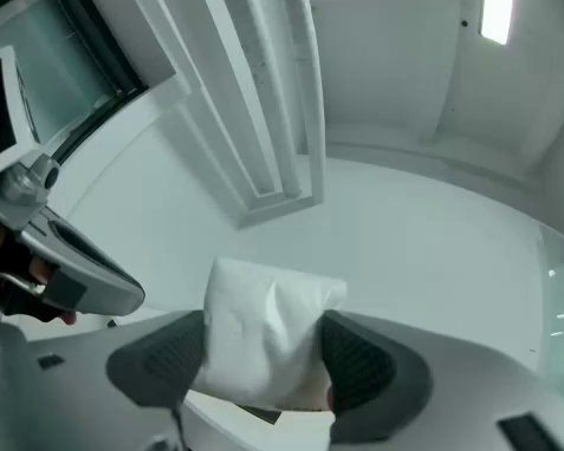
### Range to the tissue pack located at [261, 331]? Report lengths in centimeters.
9

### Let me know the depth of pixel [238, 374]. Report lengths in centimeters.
8

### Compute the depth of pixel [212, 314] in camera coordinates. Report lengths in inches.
4

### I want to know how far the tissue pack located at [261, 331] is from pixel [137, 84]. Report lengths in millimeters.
1152

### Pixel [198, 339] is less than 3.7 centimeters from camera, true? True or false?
false

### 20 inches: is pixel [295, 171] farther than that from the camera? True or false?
true

